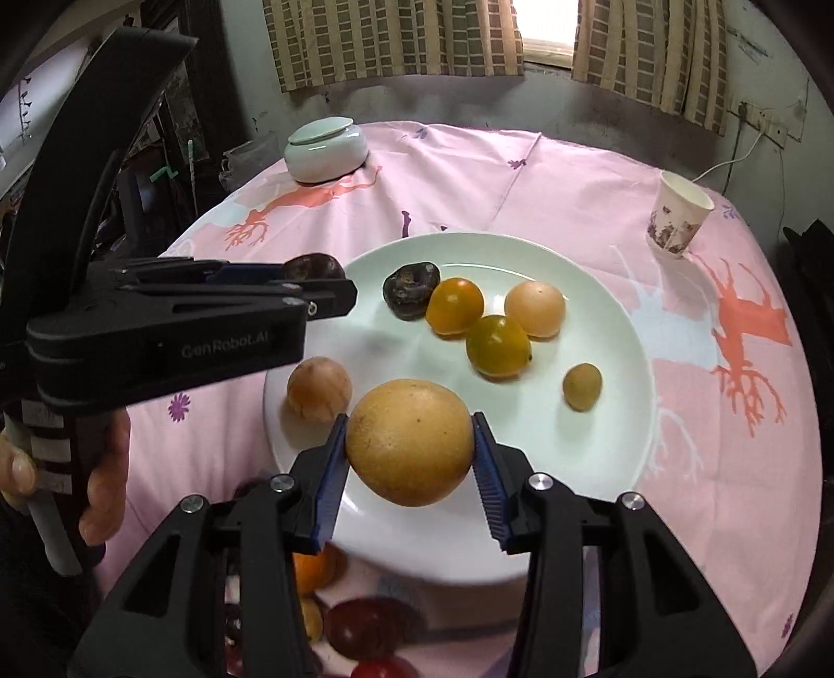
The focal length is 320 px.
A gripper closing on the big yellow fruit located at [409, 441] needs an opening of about 1.7 inches.
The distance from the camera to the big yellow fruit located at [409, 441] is 3.8 inches.
